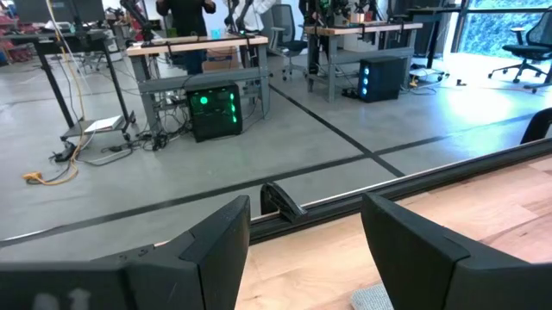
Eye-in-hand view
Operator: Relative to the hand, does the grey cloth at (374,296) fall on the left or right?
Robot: right
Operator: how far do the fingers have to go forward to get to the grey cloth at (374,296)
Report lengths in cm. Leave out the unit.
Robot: 9.1
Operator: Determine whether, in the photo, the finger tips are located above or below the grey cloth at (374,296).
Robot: above
